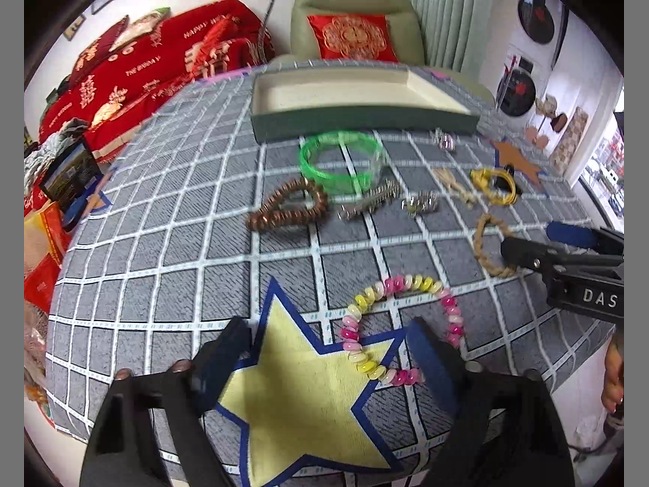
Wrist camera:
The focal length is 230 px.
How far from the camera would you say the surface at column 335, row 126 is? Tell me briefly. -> Approximately 21.1 cm.
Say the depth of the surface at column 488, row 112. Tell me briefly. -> Estimated at 32.6 cm.
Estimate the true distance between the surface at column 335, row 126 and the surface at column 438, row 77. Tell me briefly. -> 52.0 cm
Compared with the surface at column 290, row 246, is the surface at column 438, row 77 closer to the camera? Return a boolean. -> false
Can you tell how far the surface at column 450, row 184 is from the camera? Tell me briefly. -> Somewhere near 18.3 cm.
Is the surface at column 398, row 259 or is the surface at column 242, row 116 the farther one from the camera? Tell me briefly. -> The surface at column 242, row 116, by depth.
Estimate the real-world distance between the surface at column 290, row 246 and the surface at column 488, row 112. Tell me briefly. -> Straight line: 50.2 cm.
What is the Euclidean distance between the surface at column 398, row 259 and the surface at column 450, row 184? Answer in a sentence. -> I'd say 10.4 cm.
